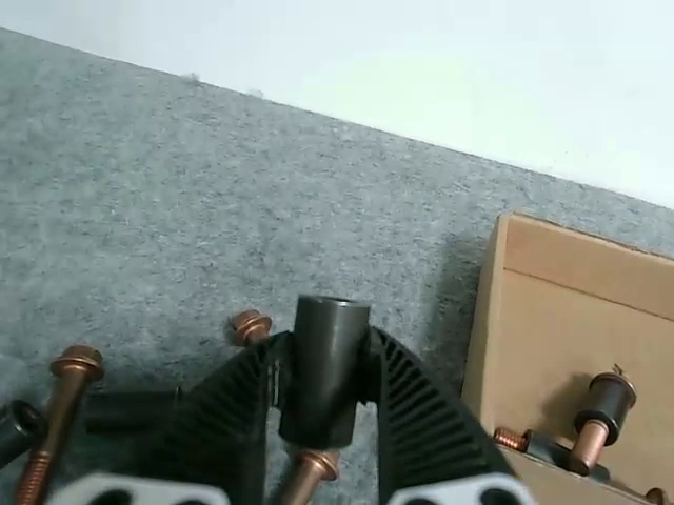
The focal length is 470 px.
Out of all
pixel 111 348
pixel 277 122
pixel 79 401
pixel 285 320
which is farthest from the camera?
pixel 277 122

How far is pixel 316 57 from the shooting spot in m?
0.405

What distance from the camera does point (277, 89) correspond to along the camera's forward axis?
431 mm

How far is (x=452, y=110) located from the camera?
407 mm

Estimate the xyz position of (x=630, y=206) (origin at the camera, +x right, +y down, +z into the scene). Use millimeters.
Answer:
(236, -39, 401)

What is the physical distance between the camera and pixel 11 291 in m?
0.232

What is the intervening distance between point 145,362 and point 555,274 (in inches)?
9.41

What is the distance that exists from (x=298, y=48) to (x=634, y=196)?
0.318 metres

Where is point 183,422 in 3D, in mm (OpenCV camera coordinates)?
(-30, 31, 87)

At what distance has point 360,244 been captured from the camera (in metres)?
0.304

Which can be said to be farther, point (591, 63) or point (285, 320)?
point (591, 63)

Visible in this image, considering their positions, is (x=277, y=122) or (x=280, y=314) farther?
(x=277, y=122)

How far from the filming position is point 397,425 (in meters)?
0.091

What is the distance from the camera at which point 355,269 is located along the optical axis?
0.937 feet

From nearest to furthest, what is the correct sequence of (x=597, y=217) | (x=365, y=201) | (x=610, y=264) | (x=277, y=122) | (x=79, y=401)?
(x=79, y=401) < (x=610, y=264) < (x=365, y=201) < (x=597, y=217) < (x=277, y=122)

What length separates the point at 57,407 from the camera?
18.5 centimetres

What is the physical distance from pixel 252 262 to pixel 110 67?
0.930 feet

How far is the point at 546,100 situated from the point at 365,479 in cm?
32.6

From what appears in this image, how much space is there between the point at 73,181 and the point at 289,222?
139 mm

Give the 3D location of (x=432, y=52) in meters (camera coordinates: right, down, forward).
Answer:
(0.067, -0.161, 0.382)

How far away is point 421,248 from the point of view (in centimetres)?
31.2

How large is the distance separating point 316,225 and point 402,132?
16.4 centimetres

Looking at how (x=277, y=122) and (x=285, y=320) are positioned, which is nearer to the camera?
(x=285, y=320)
